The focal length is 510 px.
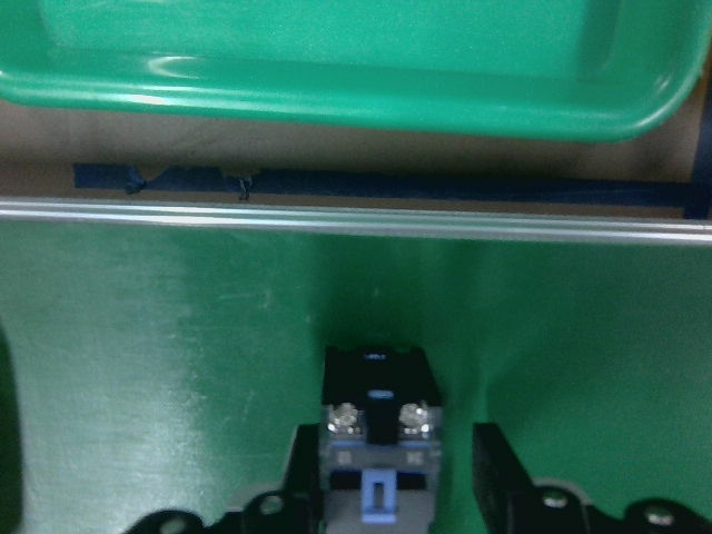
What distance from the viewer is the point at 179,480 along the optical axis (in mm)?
166

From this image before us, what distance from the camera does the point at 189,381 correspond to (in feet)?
0.51

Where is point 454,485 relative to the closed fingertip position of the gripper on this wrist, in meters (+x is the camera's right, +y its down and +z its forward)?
(0.018, 0.011, 0.005)

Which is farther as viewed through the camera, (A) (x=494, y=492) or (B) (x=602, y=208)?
(B) (x=602, y=208)

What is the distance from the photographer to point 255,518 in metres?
0.11

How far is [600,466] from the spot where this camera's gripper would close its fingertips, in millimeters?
64

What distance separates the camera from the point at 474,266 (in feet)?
0.47

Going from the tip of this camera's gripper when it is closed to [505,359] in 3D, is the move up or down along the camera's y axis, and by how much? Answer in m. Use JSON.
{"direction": "up", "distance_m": 0.032}

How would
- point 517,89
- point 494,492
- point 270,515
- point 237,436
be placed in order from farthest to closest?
point 517,89 → point 237,436 → point 494,492 → point 270,515

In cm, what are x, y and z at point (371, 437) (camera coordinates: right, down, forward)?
(0.2, 4.2, 12.3)

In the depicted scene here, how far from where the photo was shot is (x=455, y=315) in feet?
0.48

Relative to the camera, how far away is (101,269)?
0.477 feet

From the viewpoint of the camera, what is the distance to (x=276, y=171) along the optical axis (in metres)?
0.20

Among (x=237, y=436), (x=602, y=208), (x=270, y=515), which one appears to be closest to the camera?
(x=270, y=515)

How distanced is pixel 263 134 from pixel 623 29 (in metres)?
0.14

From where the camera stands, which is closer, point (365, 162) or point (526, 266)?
point (526, 266)

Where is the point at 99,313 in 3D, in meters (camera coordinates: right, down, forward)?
(-0.077, 0.014, 0.150)

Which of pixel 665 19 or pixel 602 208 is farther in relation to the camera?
pixel 602 208

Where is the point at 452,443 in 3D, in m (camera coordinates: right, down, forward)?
(0.028, 0.056, 0.160)

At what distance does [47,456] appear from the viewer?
16.5cm

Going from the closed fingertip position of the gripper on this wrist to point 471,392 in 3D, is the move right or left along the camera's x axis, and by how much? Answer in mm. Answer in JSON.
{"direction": "right", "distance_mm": 22}

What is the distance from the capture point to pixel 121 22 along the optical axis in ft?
0.61

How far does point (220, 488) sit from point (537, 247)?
0.12 meters

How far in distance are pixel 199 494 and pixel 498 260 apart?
0.12 meters

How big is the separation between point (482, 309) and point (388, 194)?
7.5cm

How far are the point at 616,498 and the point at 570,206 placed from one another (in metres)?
0.11

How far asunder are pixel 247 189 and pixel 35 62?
0.275 ft
